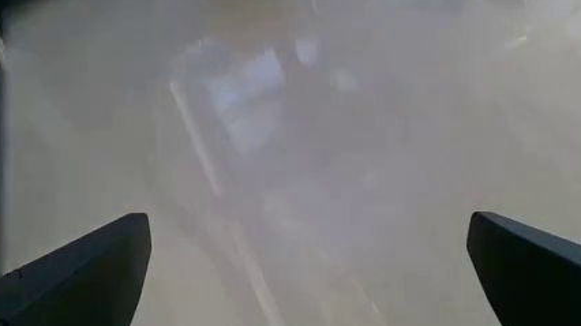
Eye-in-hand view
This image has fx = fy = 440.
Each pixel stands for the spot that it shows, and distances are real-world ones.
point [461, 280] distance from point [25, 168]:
0.359 m
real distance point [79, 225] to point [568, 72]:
0.362 m
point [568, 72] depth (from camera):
0.302 m
